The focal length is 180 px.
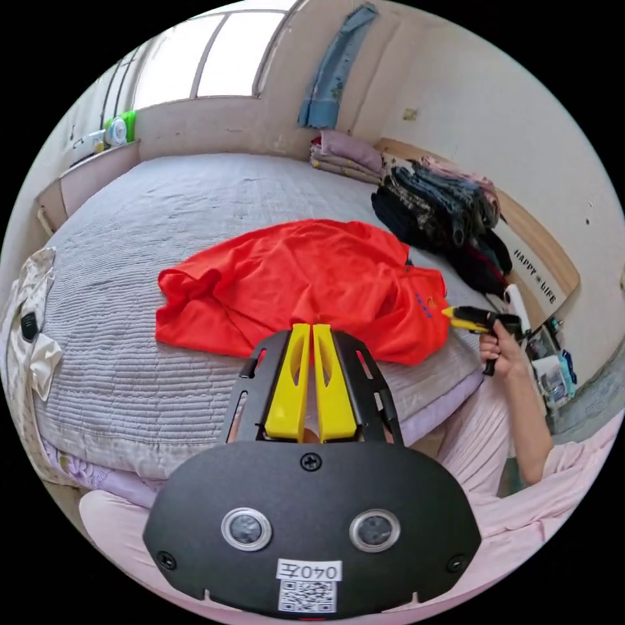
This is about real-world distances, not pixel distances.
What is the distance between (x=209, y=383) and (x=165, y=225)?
0.500 meters

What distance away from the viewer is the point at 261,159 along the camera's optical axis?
1.231 m

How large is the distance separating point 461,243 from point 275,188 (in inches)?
36.98

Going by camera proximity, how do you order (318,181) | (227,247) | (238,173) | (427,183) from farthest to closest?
(318,181), (238,173), (427,183), (227,247)

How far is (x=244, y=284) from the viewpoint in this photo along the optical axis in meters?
0.308

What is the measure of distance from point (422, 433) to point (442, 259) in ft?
2.889

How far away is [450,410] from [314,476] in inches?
16.82

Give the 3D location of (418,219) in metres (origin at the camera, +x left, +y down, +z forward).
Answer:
(-0.468, -0.452, 0.694)

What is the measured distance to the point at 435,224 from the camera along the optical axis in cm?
66.7

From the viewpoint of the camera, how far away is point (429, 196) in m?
0.631

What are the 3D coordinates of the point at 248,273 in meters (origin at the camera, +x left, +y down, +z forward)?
(0.129, -0.083, 0.327)

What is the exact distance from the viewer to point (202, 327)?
24.6cm

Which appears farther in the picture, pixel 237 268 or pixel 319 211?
pixel 319 211

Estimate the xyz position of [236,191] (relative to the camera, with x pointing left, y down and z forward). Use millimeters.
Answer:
(346, -548, 639)

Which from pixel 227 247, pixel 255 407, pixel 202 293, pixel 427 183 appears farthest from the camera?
pixel 427 183

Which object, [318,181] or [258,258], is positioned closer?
[258,258]

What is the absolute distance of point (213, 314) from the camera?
26.2 centimetres

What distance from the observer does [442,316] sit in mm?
369

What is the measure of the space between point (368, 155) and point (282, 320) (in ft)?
6.898

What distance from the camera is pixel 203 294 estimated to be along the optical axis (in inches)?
10.81

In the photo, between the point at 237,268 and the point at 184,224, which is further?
the point at 184,224

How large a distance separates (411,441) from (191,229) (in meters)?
0.705

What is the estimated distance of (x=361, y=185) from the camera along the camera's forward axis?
1361 mm
